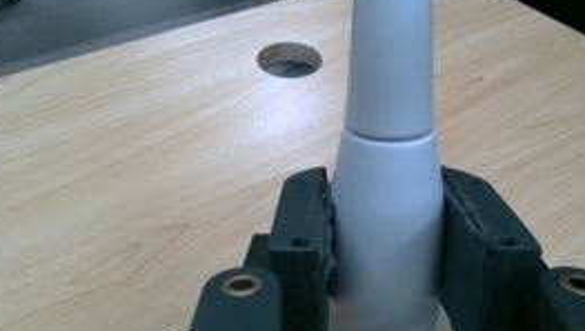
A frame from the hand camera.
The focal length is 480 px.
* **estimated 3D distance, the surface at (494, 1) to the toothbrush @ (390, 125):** 0.432 metres
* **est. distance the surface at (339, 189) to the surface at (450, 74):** 0.299 metres
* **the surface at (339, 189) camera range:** 0.094 metres
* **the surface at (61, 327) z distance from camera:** 0.215 metres
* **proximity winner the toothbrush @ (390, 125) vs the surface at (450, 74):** the toothbrush @ (390, 125)
